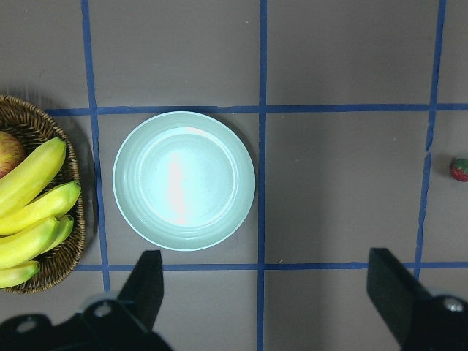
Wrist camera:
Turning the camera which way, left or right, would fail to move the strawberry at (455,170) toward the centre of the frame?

left

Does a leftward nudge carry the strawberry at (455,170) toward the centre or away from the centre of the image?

toward the centre

